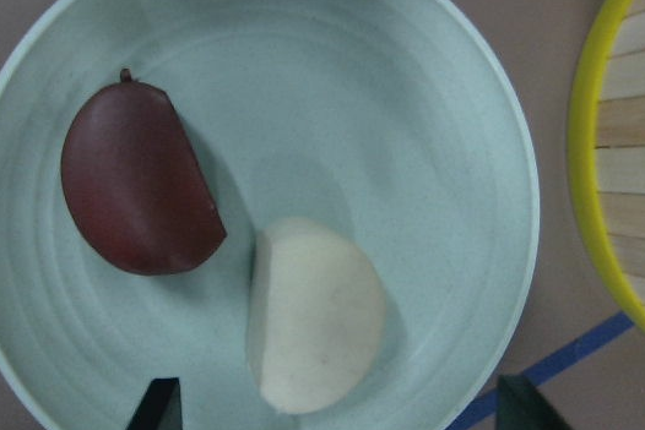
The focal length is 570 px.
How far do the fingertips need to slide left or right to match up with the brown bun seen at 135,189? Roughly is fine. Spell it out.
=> Left: two inches.
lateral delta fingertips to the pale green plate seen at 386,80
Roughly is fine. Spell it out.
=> Right: one inch.
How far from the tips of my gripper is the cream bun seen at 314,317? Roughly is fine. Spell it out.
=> One inch.
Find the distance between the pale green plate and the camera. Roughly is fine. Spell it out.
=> Nine inches.
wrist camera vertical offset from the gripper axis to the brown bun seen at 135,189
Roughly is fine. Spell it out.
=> Up: two inches.
